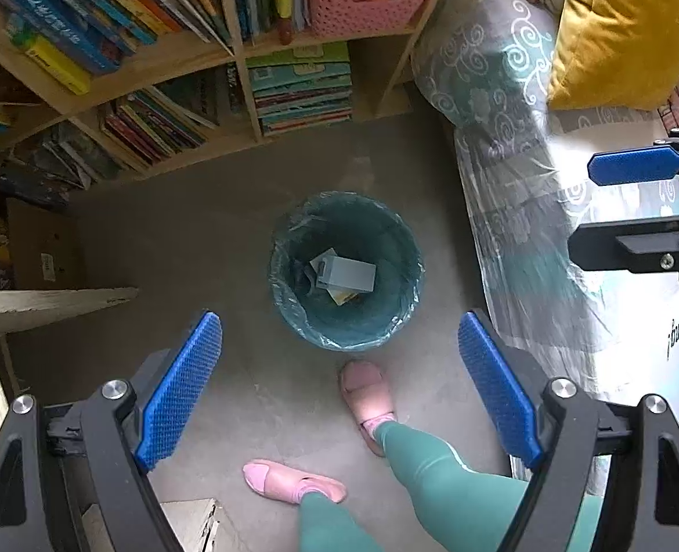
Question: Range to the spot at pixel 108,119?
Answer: around 49.0 centimeters

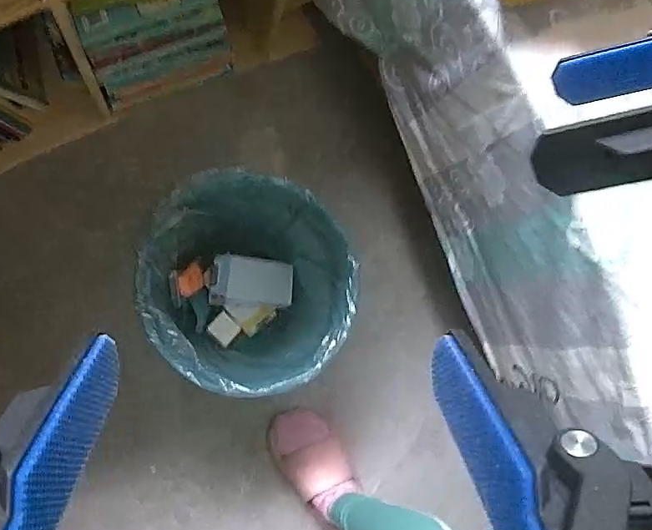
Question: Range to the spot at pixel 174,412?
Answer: around 77.1 centimeters

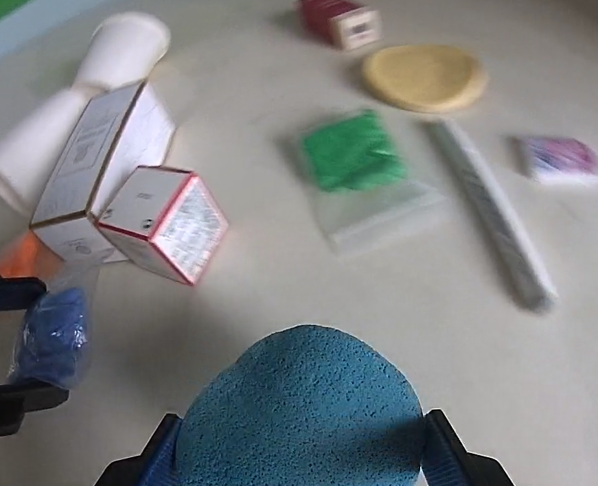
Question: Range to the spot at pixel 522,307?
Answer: around 16.6 centimeters

